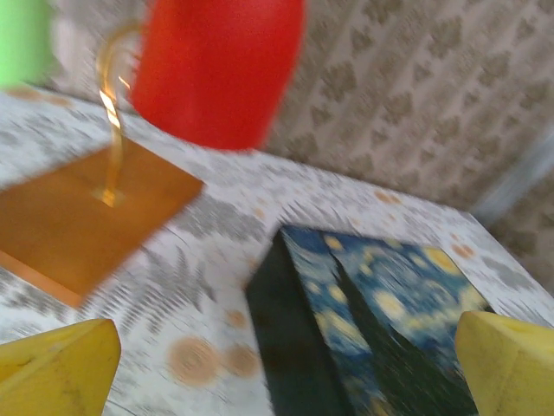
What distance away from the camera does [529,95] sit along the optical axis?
69.3 cm

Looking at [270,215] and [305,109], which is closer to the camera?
[270,215]

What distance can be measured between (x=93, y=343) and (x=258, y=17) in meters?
0.141

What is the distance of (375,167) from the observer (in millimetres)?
717

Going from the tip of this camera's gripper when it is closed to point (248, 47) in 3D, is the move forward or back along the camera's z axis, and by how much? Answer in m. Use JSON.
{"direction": "forward", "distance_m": 0.060}

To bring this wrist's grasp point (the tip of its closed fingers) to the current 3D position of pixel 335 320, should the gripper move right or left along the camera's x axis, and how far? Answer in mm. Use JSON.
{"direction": "right", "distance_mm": 38}

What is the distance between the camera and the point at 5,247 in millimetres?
249

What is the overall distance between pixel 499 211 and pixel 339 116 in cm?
54.4

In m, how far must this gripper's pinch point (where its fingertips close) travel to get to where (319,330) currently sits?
0.146

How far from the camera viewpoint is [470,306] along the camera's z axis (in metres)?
0.341

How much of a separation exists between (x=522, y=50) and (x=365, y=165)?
0.350 meters

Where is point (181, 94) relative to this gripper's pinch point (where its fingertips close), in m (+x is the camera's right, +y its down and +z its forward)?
(-0.049, -0.089, 0.067)

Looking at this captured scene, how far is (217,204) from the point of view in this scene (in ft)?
1.412

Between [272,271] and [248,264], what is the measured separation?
0.083 m

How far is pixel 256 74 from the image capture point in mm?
165

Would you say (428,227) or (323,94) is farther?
(428,227)

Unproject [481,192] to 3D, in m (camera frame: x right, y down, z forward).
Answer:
(0.518, -0.040, 0.859)

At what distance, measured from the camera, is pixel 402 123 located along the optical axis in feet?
2.171

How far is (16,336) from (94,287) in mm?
57

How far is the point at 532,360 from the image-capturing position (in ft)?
0.219

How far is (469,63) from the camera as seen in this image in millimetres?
612

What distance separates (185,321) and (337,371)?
0.140 m

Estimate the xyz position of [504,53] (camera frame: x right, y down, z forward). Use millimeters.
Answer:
(413, -286, 614)

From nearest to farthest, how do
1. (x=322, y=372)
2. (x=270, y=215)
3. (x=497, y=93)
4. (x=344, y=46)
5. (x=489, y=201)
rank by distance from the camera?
(x=322, y=372) < (x=270, y=215) < (x=344, y=46) < (x=497, y=93) < (x=489, y=201)

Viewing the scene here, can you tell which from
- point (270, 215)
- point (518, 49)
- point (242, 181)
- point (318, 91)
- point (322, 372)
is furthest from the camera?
point (518, 49)

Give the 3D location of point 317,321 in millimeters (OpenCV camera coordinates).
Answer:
(26, 79, 234)

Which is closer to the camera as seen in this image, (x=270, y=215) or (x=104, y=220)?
(x=104, y=220)
